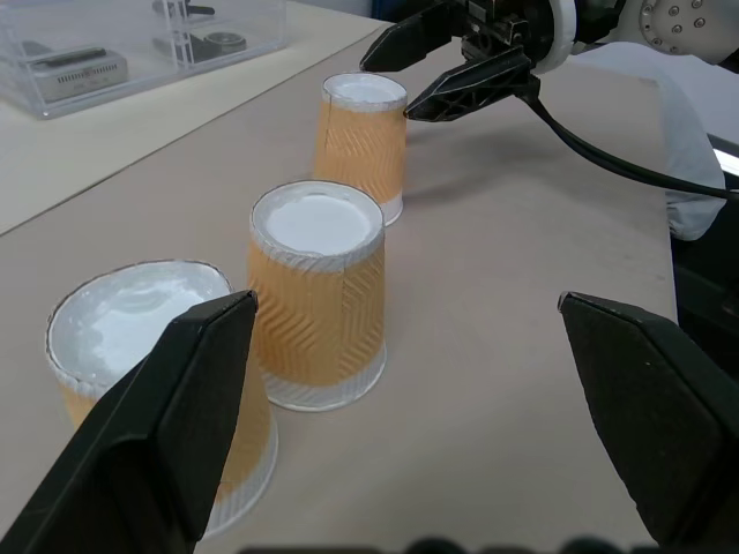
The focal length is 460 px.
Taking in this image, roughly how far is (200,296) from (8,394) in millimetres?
130

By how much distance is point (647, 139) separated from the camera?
479mm

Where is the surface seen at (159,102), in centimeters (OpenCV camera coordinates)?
(-20.4, -17.2, 43.7)

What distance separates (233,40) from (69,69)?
0.639ft

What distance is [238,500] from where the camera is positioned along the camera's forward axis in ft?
0.551

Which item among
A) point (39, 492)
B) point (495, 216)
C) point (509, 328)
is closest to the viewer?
point (39, 492)

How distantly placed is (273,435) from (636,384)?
0.148m

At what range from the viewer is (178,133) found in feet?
1.286

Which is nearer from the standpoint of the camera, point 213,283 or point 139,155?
point 213,283

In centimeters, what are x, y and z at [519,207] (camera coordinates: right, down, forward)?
(11.3, -5.6, 34.8)

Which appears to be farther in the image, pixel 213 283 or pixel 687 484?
pixel 213 283

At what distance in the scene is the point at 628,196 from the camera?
374 millimetres

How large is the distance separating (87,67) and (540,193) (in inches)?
16.10

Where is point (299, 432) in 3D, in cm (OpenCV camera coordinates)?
(-3.1, 6.7, 20.0)

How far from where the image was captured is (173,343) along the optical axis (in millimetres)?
72

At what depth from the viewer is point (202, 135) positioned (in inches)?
15.46

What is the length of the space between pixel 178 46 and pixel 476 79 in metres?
0.358

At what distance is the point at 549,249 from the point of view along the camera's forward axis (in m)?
0.312

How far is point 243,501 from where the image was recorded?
0.559ft

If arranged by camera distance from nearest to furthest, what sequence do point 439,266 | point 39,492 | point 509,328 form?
1. point 39,492
2. point 509,328
3. point 439,266

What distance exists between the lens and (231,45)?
525 millimetres

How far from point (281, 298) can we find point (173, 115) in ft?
1.070

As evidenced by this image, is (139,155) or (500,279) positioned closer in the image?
(500,279)
